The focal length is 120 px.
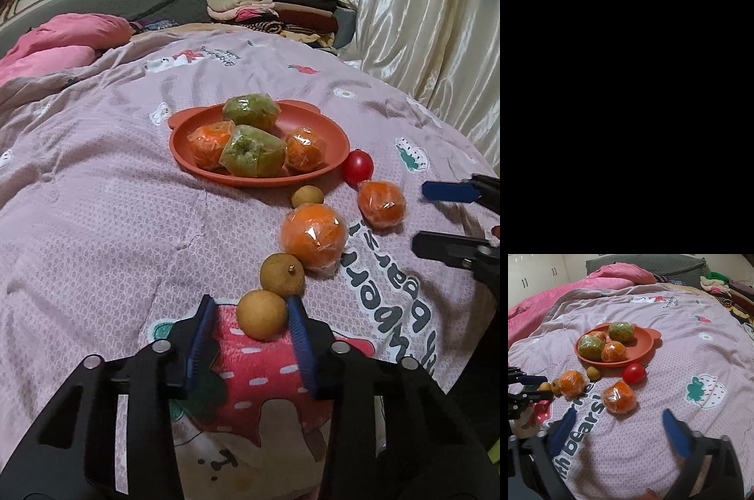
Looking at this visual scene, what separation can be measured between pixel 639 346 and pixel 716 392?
0.152 metres

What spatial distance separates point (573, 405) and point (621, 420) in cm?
7.4

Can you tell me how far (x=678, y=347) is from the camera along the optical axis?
0.193 meters

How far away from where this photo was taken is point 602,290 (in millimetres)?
476

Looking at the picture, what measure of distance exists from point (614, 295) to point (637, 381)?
51.6cm

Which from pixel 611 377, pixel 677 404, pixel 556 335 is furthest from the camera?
pixel 556 335

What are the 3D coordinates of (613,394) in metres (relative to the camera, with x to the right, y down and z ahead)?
(-0.020, 0.019, 0.127)

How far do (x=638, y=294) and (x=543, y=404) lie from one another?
0.641m

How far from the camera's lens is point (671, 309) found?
1.093ft

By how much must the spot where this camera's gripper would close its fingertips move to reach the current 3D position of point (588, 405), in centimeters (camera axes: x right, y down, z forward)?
(-4.6, 0.1, 2.1)

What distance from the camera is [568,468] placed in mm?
93

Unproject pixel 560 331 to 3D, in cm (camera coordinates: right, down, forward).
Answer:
(-22.0, -14.8, 29.9)

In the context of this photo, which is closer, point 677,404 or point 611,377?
point 677,404

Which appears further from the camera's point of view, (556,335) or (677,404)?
(556,335)

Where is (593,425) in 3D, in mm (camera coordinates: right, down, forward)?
(-46, 60, 129)

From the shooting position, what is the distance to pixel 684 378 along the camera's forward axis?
0.152 metres

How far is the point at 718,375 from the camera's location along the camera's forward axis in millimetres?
149

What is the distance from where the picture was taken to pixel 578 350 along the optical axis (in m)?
0.182

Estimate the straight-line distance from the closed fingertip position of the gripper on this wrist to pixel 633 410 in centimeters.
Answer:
1.8

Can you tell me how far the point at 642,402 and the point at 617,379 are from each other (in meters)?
0.052

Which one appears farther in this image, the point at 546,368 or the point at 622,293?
the point at 622,293

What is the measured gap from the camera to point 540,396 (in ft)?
0.433

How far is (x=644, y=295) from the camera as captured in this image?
1.580 ft

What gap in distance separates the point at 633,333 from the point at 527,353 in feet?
1.024

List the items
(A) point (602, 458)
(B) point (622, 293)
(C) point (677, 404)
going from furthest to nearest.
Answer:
(B) point (622, 293)
(C) point (677, 404)
(A) point (602, 458)

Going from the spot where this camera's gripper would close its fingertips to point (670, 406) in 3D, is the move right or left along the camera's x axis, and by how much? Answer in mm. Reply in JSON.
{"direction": "right", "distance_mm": 61}

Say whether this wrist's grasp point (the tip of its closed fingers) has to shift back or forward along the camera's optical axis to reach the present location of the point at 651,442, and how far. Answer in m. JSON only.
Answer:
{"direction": "back", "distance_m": 0.019}
